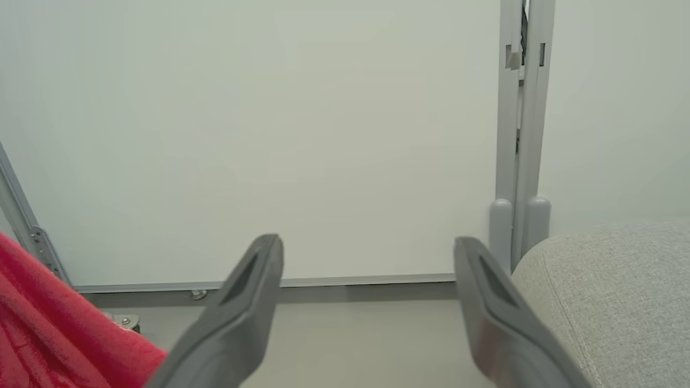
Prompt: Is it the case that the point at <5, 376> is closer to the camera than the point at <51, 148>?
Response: Yes.

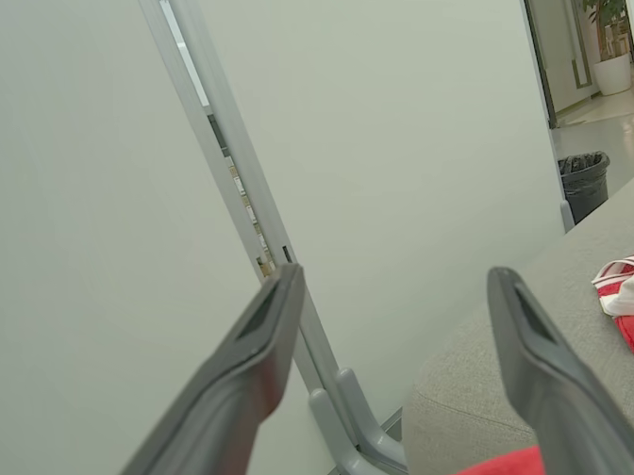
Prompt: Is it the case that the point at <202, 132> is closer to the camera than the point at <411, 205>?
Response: Yes.

